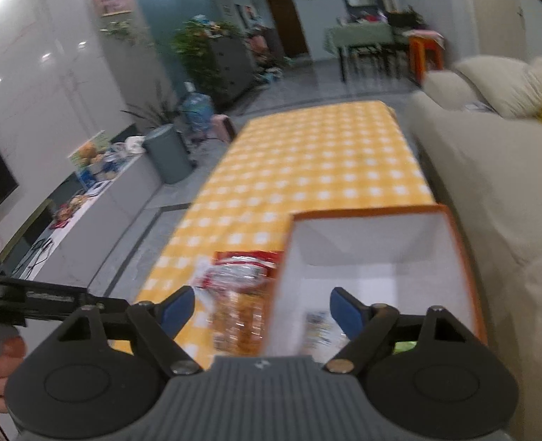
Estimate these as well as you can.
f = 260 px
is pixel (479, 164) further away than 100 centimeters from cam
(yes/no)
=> no
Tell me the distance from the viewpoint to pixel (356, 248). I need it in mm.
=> about 372 millimeters
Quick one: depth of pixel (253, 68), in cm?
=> about 368.1 centimeters
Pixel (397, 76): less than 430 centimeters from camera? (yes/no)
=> yes
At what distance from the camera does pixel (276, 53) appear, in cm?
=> about 464.3 centimeters
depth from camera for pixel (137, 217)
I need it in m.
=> about 1.622 meters
